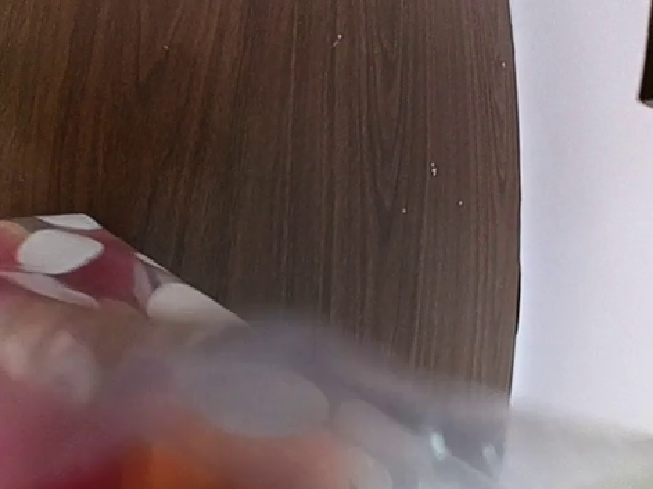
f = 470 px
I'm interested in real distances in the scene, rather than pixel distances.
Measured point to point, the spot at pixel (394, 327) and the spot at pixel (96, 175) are 24 cm apart.
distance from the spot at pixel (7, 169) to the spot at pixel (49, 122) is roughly 3 cm
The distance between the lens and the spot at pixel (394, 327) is 36 cm.
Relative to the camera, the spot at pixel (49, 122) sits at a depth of 20 cm.
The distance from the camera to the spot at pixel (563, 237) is 49 cm.
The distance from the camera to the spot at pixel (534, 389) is 50 cm.
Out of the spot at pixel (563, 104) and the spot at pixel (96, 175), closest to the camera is the spot at pixel (96, 175).
